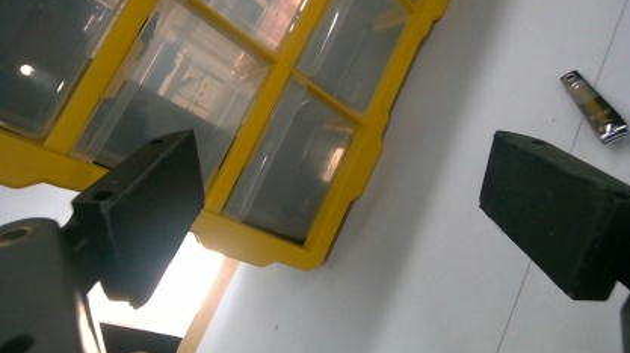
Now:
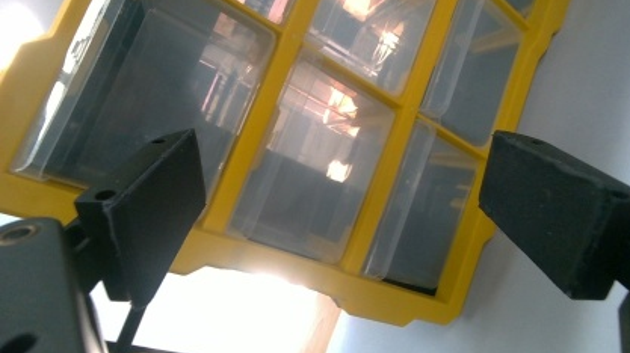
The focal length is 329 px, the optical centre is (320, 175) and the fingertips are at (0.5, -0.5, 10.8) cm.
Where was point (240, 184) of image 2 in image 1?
[90, 108]
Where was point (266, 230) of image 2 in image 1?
[112, 156]
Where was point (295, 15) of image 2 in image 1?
out of view
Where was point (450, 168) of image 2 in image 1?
[324, 127]
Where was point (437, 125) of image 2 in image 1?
[311, 84]
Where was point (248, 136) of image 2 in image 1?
[103, 61]
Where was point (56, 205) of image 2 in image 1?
out of view
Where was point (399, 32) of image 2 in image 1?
out of view
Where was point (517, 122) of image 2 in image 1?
[396, 95]
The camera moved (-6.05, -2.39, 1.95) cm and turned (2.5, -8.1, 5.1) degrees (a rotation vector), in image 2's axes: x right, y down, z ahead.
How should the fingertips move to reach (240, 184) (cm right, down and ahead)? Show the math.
Match in image 1: (90, 108)
Lens distortion: small
Without the rotation = (90, 108) rotated by (-2.5, 8.1, -5.1) degrees = (151, 145)
Disparity in x = 151 − 240 = -89 px
Pixels from centre = 151 − 320 = -169 px
Depth = (focal length × move right − pixels from centre × move ahead) / disparity = (329 × (-6.05) − (-169) × 1.95) / (-89) = (-1990.45 − (-329.55)) / (-89) = -1660.9 / (-89) = 18.7 cm
Right of the camera = (x − centre x) × depth / focal length = (240 − 320) × 18.7 / 329 = -4.5 cm
Down from the camera = (y − centre y) × depth / focal length = (184 − 175) × 18.7 / 329 = 0.5 cm
Offset = (right, down, depth) − fingertips = (-4.5, 0.5, 18.7) − (0.5, -0.5, 10.8) = (-5.0, 1.0, 7.9) cm
Is that point where the fingertips would close? no
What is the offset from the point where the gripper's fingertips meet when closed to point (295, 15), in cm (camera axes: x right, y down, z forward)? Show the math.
Match in image 1: out of view, so can't triangulate
Depth by eye ≈ 18.9 cm
Right of the camera = (x − centre x) × depth / focal length = (295 − 320) × 18.9 / 329 = -1.4 cm
Down from the camera = (y − centre y) × depth / focal length = (15 − 175) × 18.9 / 329 = -9.2 cm
Offset = (right, down, depth) − fingertips = (-1.4, -9.2, 18.9) − (0.5, -0.5, 10.8) = (-1.9, -8.7, 8.1) cm
Is that point where the fingertips would close? no
